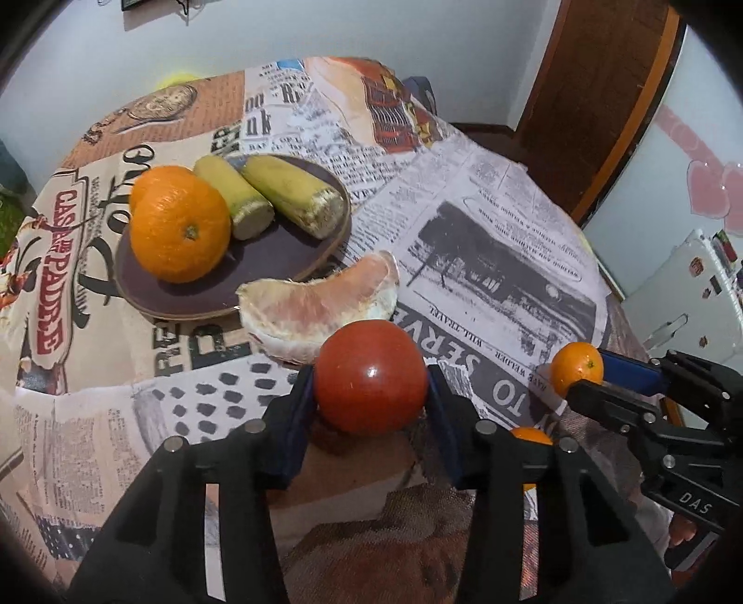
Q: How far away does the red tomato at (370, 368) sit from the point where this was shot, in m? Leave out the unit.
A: 0.098
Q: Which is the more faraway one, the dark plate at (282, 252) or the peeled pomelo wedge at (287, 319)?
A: dark plate
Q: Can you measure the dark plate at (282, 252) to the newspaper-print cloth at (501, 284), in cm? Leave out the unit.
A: 16.1
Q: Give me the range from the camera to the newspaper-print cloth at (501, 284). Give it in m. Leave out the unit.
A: 0.201
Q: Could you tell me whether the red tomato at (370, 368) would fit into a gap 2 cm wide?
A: No.
